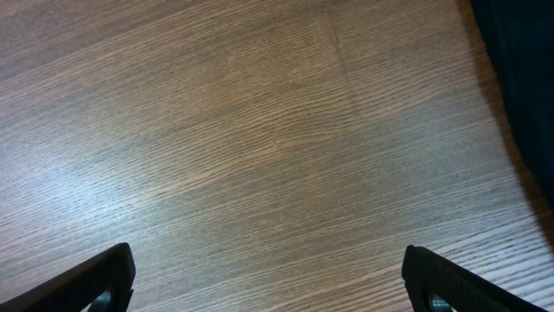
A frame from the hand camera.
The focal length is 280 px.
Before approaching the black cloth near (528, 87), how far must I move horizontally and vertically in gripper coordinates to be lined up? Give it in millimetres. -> right: 200 millimetres and up: 28 millimetres
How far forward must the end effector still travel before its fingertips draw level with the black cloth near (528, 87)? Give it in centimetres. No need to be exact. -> approximately 15 centimetres
